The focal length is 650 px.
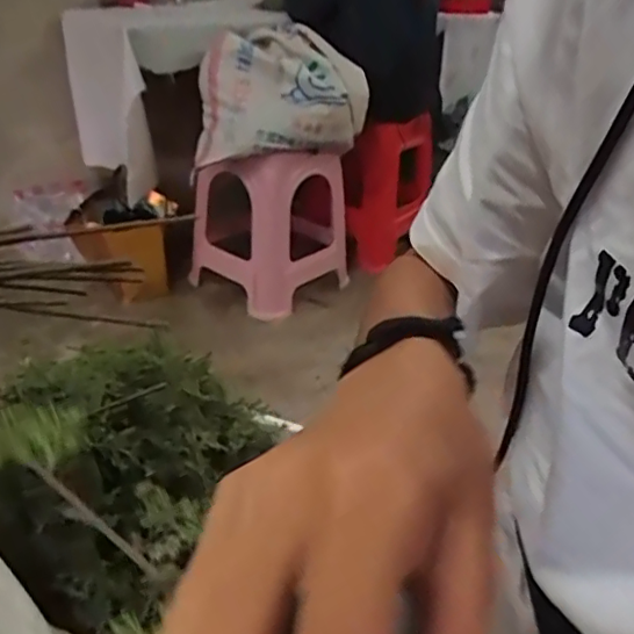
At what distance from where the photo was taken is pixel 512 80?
11.22 inches

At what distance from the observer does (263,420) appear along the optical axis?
37.30 inches

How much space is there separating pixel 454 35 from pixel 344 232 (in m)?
0.828

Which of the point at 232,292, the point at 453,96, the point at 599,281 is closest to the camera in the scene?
the point at 599,281

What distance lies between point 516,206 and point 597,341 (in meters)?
0.075

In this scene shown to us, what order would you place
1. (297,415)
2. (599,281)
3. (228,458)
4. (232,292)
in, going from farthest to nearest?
(232,292)
(297,415)
(228,458)
(599,281)

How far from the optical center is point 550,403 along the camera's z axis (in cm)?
36.5

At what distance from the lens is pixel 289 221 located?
6.111 ft

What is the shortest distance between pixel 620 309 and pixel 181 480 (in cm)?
58.7

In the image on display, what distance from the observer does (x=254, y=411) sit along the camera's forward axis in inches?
37.26

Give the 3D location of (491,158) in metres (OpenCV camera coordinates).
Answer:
(0.081, -0.073, 0.299)

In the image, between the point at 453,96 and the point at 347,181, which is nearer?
the point at 347,181

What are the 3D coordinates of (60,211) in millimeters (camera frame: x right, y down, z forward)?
(-912, -374, 2302)

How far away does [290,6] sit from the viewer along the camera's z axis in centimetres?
179.7

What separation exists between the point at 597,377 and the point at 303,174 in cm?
157.7

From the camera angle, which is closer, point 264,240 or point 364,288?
point 264,240

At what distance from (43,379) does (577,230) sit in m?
0.649

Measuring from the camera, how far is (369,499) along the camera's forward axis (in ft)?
0.503

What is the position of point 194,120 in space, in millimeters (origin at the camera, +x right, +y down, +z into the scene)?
(-442, -711, 2333)

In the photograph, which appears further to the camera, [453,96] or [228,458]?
[453,96]

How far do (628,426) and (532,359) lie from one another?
0.071 m

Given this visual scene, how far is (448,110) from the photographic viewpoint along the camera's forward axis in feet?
7.705

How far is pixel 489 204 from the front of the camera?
0.315 metres
